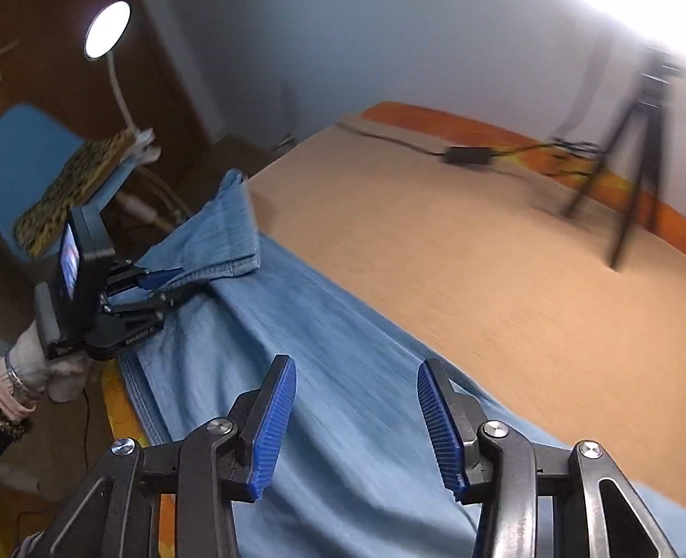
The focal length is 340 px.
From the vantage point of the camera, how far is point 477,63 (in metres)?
0.368

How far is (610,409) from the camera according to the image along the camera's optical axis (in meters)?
0.176

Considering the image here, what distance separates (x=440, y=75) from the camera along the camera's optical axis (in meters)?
0.433

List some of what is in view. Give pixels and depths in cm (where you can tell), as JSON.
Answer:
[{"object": "tabletop", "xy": [484, 279], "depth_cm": 27.7}, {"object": "chair", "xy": [12, 153]}]

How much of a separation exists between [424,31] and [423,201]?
294 millimetres

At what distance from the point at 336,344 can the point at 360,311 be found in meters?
0.036

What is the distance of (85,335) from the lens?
0.197 m

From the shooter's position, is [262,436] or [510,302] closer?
[262,436]

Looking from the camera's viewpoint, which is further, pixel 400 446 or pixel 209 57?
pixel 209 57

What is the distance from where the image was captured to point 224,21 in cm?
79.4

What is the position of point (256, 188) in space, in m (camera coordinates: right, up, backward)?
(-0.126, 0.130, -0.460)

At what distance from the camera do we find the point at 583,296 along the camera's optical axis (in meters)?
0.242

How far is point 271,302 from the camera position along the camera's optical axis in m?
0.299

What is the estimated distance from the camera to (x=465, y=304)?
26.6 cm

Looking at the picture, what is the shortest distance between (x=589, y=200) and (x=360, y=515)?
0.391 metres

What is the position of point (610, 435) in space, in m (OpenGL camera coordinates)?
(0.192, -0.115, -0.163)

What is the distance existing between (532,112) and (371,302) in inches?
13.35

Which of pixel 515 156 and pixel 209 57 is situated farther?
pixel 209 57
